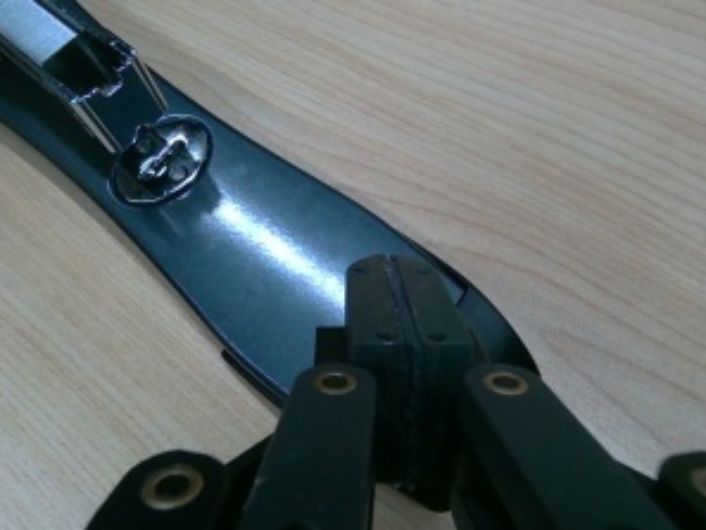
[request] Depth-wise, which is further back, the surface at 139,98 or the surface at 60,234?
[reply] The surface at 60,234 is deeper.
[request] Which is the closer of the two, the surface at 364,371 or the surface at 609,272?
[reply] the surface at 364,371
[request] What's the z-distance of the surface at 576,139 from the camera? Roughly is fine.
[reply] About 147 millimetres from the camera.
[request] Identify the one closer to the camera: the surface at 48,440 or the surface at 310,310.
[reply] I'd say the surface at 310,310.
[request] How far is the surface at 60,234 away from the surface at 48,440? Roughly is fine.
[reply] Looks like 58 millimetres.
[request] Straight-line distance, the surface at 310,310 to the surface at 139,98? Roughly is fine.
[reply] That's roughly 65 millimetres.
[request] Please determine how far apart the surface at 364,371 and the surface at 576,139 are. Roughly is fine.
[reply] Just about 110 millimetres.
